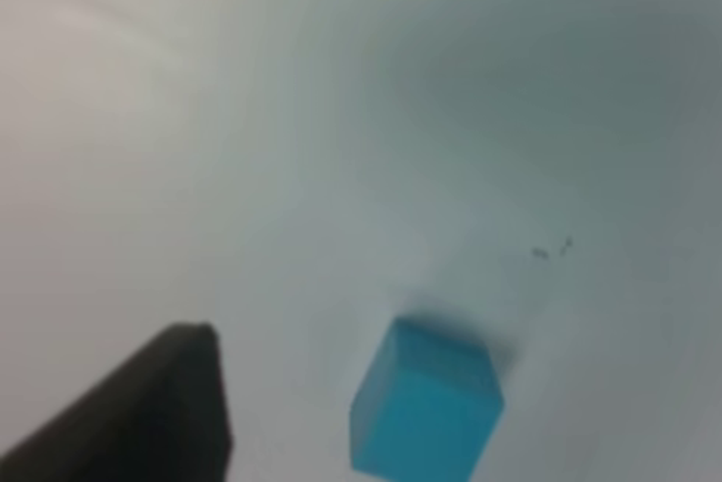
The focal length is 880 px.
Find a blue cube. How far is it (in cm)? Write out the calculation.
Location: (428, 401)
Edge pixels: (364, 378), (490, 437)
Apparent span = sqrt((490 - 364)**2 + (437 - 378)**2) = 139 px
Real span ~ 5.1 cm
Depth = focal length * real span / apparent span = 880 * 5.1 / 139 = 32.3 cm
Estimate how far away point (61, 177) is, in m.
0.301
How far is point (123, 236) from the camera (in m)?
0.309
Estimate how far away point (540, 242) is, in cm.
33.3
